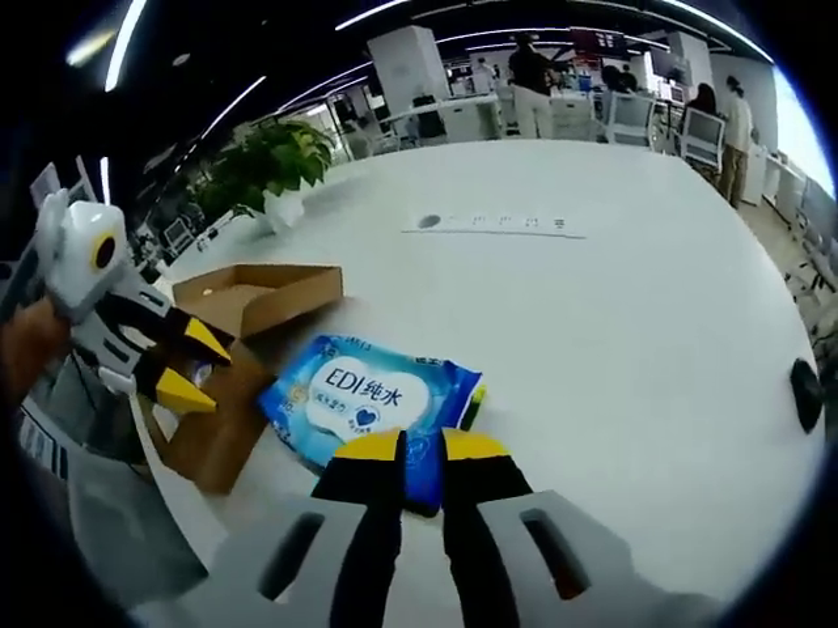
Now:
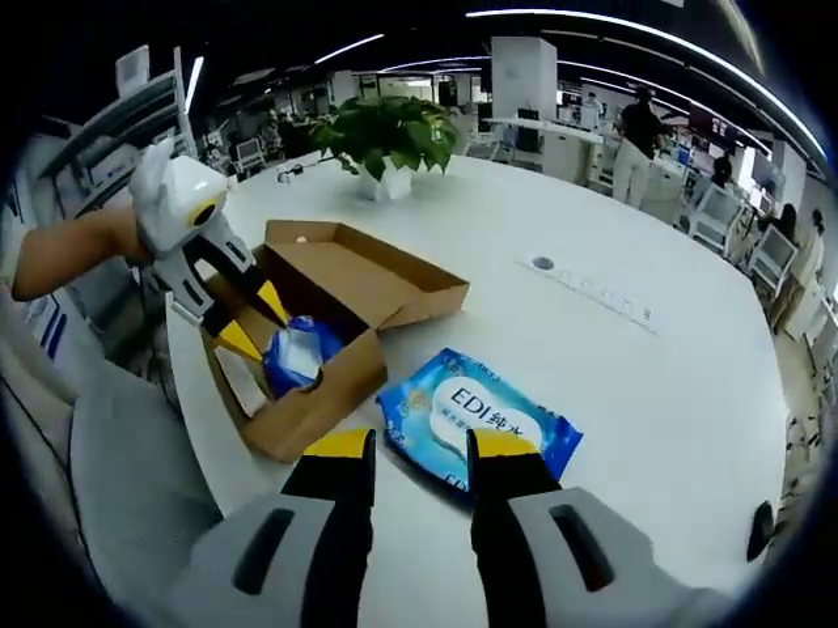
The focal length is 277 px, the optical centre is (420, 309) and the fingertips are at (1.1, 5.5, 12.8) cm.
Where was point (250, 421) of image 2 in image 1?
[166, 452]
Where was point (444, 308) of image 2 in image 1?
[319, 299]
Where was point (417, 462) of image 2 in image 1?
[305, 455]
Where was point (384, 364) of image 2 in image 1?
[270, 371]
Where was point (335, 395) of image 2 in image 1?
[234, 410]
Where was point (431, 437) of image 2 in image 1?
[311, 427]
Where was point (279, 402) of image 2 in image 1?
[181, 431]
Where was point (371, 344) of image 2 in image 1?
[242, 355]
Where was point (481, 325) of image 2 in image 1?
[367, 303]
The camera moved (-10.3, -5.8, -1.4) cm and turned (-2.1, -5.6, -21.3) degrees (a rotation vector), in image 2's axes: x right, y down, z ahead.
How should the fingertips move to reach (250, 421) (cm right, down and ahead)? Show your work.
Match in image 1: (166, 452)
Lens distortion: too large to triangulate
Estimated depth: about 17.7 cm
Right of the camera: about -13.6 cm
Down from the camera: about 9.0 cm
Offset = (right, down, depth) - fingertips = (-13.6, 9.0, 17.7) - (1.1, 5.5, 12.8) = (-14.7, 3.5, 4.9) cm
Is that point where the fingertips would close? no
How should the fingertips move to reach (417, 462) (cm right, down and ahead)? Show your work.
Match in image 1: (305, 455)
Lens distortion: too large to triangulate
Estimated depth: about 20.5 cm
Right of the camera: about -0.3 cm
Down from the camera: about 12.8 cm
Offset = (right, down, depth) - fingertips = (-0.3, 12.8, 20.5) - (1.1, 5.5, 12.8) = (-1.4, 7.3, 7.7) cm
Is that point where the fingertips would close? no
